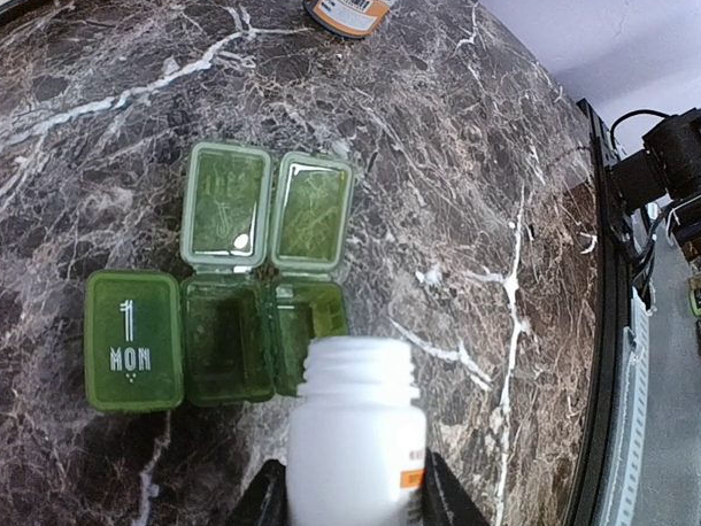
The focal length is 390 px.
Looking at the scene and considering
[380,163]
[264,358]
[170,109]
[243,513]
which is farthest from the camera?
[380,163]

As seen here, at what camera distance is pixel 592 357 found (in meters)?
0.26

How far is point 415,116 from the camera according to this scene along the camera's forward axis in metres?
0.24

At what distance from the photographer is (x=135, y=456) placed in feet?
0.34

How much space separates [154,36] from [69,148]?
0.262 feet

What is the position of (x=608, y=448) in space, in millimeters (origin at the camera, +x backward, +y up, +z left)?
(-242, -146, -205)

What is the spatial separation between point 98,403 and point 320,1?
24.8 centimetres

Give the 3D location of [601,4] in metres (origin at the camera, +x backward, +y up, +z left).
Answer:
(-0.407, 0.377, -0.367)

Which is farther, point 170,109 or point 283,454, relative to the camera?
point 170,109

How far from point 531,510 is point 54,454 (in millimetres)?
233

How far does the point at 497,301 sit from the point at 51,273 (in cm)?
21.9

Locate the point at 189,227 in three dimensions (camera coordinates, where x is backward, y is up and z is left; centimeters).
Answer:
(-11.5, 1.1, 5.0)

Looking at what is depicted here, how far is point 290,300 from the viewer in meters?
0.14

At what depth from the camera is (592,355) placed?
265 mm

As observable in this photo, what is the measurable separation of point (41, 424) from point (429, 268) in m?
0.18

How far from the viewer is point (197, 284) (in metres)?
0.12

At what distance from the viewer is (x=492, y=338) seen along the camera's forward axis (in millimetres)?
207

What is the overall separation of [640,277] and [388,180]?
1.233 ft

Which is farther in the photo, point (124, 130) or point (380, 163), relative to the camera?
point (380, 163)

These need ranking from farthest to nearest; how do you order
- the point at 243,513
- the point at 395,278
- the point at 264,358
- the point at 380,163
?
1. the point at 380,163
2. the point at 395,278
3. the point at 264,358
4. the point at 243,513

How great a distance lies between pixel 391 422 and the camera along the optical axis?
75mm

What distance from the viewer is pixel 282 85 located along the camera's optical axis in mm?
191
